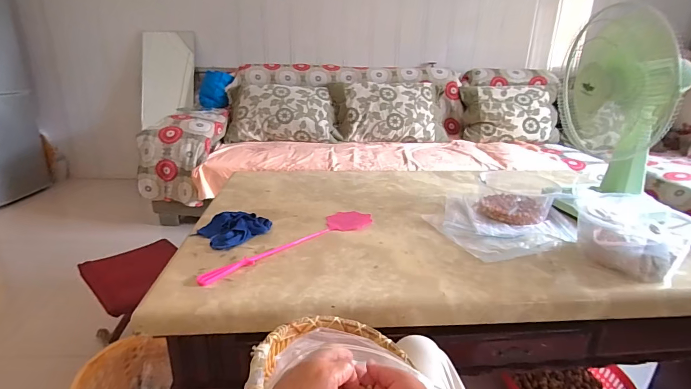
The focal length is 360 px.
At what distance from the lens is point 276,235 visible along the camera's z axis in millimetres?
927

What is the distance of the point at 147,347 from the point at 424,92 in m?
2.193

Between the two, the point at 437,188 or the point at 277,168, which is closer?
the point at 437,188

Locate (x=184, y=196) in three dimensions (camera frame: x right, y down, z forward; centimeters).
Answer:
(-87.1, 1.0, 192.4)

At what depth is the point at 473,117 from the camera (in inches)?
101.92

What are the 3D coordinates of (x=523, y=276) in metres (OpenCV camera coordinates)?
(0.386, 0.176, 0.792)

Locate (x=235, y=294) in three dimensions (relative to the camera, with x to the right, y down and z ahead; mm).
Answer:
(-213, 193, 698)

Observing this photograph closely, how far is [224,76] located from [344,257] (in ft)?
6.622

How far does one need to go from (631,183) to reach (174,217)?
81.81 inches

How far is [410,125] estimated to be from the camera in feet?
8.064

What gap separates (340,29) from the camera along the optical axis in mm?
2617

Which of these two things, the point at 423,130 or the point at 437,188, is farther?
the point at 423,130

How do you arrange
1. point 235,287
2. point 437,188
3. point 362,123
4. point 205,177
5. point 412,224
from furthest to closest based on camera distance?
point 362,123, point 205,177, point 437,188, point 412,224, point 235,287

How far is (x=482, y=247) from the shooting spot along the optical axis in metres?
0.909

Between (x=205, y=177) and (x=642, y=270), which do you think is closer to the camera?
(x=642, y=270)

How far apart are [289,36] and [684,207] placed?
262.4 centimetres

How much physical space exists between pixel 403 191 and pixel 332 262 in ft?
1.771

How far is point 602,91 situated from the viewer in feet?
3.480

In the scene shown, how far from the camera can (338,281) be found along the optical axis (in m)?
0.745

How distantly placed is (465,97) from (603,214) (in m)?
1.949

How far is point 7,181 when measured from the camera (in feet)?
7.095

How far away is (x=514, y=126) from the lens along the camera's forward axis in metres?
2.584

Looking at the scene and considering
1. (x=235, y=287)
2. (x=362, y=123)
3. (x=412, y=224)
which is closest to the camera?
(x=235, y=287)
